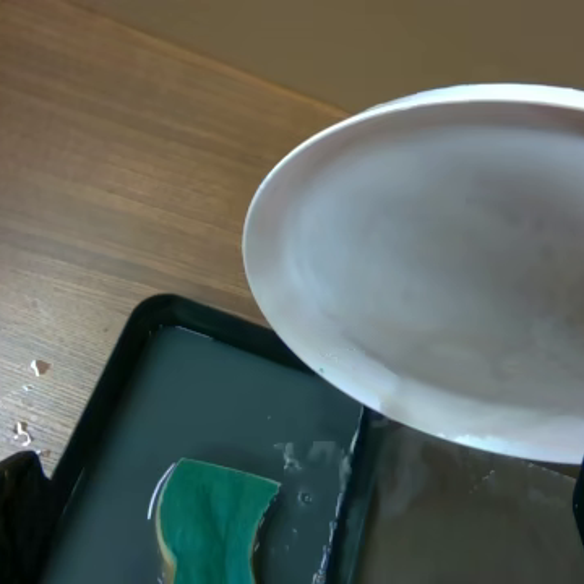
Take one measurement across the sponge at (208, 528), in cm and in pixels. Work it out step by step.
Physical span ≈ 6.9 cm
Endpoints: (149, 513), (253, 540)
Apparent span = sqrt((253 - 149)^2 + (540 - 513)^2) = 107 px
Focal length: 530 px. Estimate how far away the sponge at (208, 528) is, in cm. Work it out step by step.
Distance from the camera = focal length * physical span / apparent span = 530 * 6.9 / 107 = 34.2 cm
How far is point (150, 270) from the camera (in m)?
0.416
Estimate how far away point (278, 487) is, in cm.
35.9
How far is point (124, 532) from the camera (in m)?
0.329
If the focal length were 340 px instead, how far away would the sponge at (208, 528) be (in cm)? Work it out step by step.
Distance from the camera = focal length * physical span / apparent span = 340 * 6.9 / 107 = 21.9 cm
